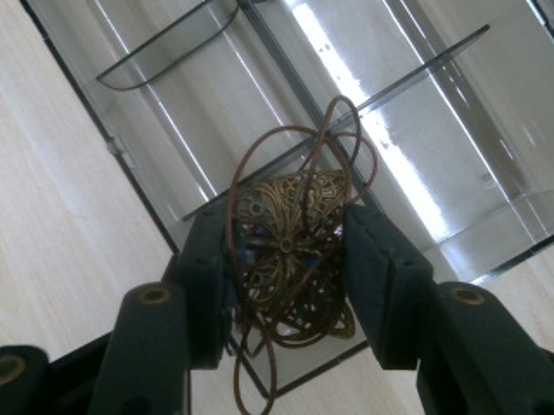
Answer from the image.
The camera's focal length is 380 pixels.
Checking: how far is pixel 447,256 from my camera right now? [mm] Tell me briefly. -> The camera is separated from pixel 447,256 by 152 millimeters.
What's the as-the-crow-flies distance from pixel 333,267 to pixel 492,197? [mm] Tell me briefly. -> The real-world distance between pixel 333,267 and pixel 492,197 is approximately 83 millimeters.
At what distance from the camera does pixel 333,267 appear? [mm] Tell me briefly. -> The distance between the lens and pixel 333,267 is 108 millimeters.
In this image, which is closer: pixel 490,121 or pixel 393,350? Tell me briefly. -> Comparing pixel 490,121 and pixel 393,350, the smaller distance from the camera belongs to pixel 393,350.
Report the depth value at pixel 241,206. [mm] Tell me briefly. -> In camera coordinates, pixel 241,206 has a depth of 117 millimeters.
